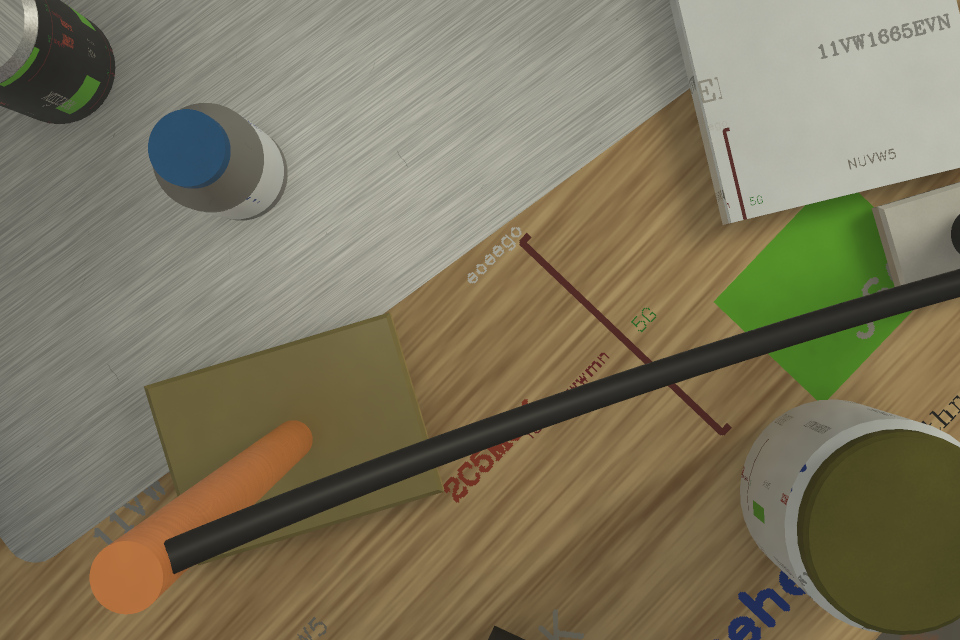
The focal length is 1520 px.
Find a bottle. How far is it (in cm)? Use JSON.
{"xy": [217, 162], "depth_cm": 58.7}
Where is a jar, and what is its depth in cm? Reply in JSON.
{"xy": [860, 513], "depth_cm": 59.4}
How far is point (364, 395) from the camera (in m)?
0.708
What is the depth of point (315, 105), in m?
0.720
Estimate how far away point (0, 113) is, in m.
0.720
